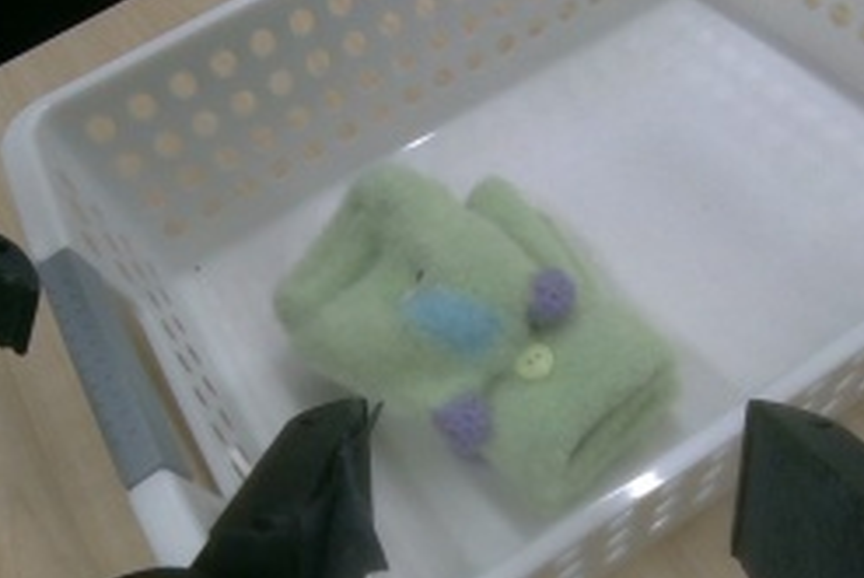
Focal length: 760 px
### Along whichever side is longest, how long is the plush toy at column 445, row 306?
11.6 centimeters.

